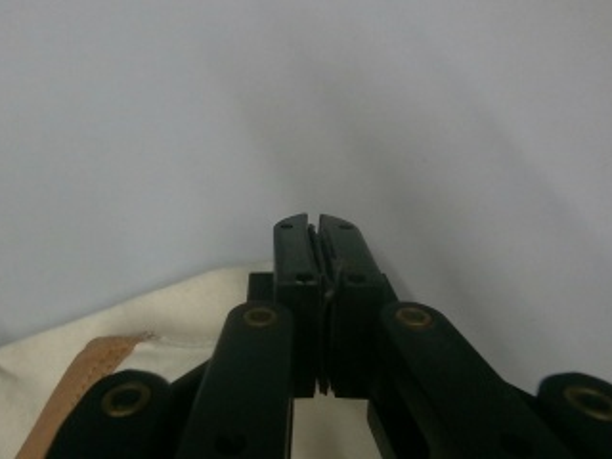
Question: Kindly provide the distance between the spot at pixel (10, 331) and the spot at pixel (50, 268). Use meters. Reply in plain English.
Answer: The spot at pixel (10, 331) and the spot at pixel (50, 268) are 0.020 m apart.

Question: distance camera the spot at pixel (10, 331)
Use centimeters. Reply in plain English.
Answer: In this image, the depth of the spot at pixel (10, 331) is roughly 10.7 cm.

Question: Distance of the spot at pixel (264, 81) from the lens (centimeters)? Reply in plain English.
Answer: The range from the camera to the spot at pixel (264, 81) is 14.2 cm.

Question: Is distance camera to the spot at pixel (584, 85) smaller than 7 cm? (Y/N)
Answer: N

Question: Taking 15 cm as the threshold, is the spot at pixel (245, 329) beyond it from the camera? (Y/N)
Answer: N

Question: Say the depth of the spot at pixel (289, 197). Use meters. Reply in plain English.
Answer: The distance from the camera to the spot at pixel (289, 197) is 0.129 m.

